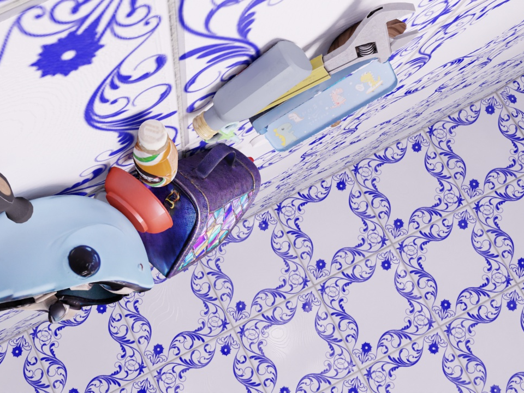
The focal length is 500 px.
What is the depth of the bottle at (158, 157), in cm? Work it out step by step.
Endpoints: (144, 121), (165, 185)
Actual size ≈ 8.7 cm
Apparent size = √((165 − 144)² + (185 − 121)²) = 67 px
Distance = focal length × actual size / apparent size = 500 × 8.7 / 67 = 64.9 cm
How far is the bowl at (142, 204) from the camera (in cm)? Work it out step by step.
Endpoints: (110, 168), (171, 227)
Actual size ≈ 12.1 cm
Apparent size = √((171 − 110)² + (227 − 168)²) = 85 px
Distance = focal length × actual size / apparent size = 500 × 12.1 / 85 = 71.2 cm
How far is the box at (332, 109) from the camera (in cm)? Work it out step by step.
Endpoints: (264, 137), (391, 66)
Actual size ≈ 21.2 cm
Apparent size = √((391 − 264)² + (137 − 66)²) = 145 px
Distance = focal length × actual size / apparent size = 500 × 21.2 / 145 = 73.1 cm
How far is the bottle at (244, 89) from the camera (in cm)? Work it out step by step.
Endpoints: (197, 133), (302, 50)
Actual size ≈ 16.9 cm
Apparent size = √((302 − 197)² + (133 − 50)²) = 134 px
Distance = focal length × actual size / apparent size = 500 × 16.9 / 134 = 63.1 cm
